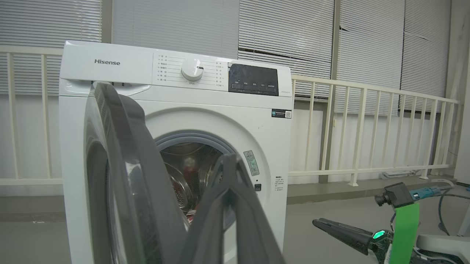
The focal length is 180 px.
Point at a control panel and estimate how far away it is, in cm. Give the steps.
Pixel: (253, 78)
Opposite edges: (252, 94), (254, 66)
Size in pixels = sqrt((254 - 252)^2 + (94 - 66)^2) = 28 px
Real size: about 8.1 cm
Depth = focal length * real size / size in pixels = 180 * 8.1 / 28 = 52.1 cm
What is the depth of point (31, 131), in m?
0.821
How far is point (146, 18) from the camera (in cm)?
107.6
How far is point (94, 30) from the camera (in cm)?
102.9
